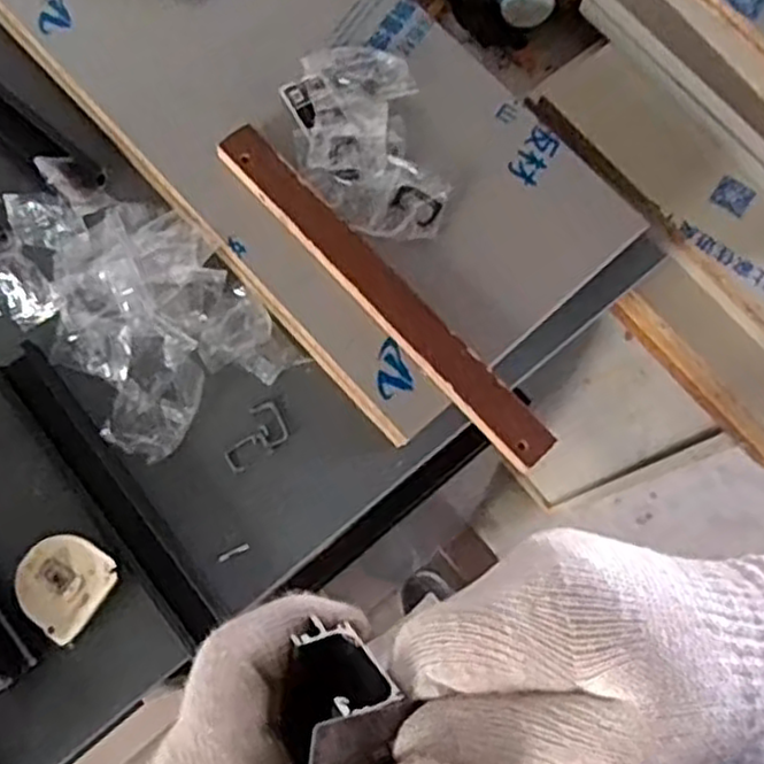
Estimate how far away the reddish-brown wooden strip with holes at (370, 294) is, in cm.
63.9
